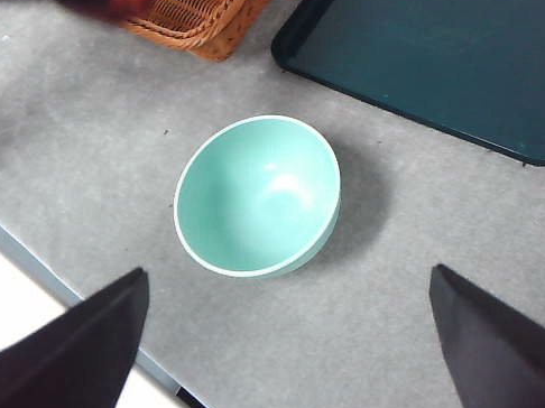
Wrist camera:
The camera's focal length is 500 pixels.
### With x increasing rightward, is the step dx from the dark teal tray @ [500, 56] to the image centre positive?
no

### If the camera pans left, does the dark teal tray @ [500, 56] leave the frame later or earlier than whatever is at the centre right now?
earlier

